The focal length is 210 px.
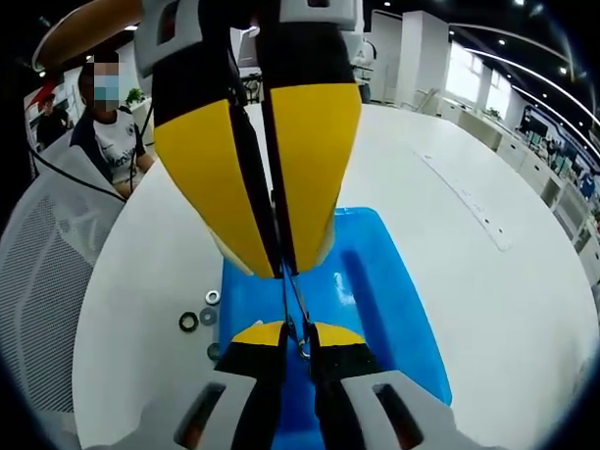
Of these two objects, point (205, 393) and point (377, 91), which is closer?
point (205, 393)

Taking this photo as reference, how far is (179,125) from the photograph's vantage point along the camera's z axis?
39mm

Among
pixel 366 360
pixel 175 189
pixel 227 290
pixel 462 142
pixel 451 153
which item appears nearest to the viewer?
pixel 366 360

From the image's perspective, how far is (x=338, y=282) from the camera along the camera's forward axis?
0.573ft

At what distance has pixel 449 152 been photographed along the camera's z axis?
1.398ft

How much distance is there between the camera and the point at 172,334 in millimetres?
134

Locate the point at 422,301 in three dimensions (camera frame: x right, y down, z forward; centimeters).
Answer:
(11.4, 7.1, 16.0)

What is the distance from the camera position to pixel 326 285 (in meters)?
0.172

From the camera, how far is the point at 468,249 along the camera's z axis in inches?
7.90

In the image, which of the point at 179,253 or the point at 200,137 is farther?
the point at 179,253

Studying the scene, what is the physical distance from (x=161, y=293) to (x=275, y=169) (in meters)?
0.189

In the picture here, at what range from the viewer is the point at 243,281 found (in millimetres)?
161

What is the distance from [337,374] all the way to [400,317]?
8.2 cm

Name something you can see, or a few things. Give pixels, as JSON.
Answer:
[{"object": "tweezers", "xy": [284, 297]}]

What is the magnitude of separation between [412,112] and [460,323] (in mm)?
922

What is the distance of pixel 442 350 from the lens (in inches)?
4.85

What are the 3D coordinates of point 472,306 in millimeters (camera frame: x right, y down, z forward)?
(179, 83, 148)

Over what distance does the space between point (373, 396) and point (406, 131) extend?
621 millimetres
